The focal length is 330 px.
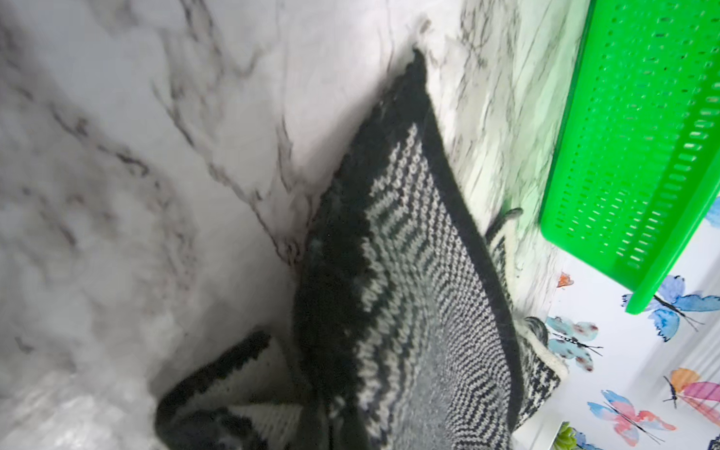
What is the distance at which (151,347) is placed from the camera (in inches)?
3.35

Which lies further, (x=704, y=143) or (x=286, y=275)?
(x=704, y=143)

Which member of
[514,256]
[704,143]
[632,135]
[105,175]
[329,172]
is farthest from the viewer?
[514,256]

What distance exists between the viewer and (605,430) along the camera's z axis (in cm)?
83.5

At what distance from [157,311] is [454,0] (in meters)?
0.15

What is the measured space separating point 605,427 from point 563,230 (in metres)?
0.74

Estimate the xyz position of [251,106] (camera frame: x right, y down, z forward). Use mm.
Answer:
(-29, -29, 83)

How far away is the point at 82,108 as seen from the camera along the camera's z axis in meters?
0.06

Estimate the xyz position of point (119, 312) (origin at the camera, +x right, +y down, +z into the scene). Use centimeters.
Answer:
(-6.0, 2.0, 7.6)

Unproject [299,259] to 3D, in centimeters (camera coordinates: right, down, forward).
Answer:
(-2.3, 1.2, 11.7)

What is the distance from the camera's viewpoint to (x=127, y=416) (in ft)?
0.28

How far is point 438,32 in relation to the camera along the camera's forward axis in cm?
13.2

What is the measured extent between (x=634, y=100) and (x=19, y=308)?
1.094 feet

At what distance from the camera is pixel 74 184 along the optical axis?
0.06 m

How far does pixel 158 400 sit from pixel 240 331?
0.03 m

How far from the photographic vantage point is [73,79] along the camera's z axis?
5.5 cm

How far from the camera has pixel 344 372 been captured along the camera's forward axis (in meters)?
0.10

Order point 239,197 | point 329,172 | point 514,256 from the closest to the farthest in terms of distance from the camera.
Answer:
point 239,197, point 329,172, point 514,256

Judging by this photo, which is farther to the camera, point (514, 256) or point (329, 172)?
point (514, 256)

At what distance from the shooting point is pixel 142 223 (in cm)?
7.2

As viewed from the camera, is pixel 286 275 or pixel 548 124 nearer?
pixel 286 275

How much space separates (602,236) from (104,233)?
356 mm

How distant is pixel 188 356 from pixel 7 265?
0.05 m
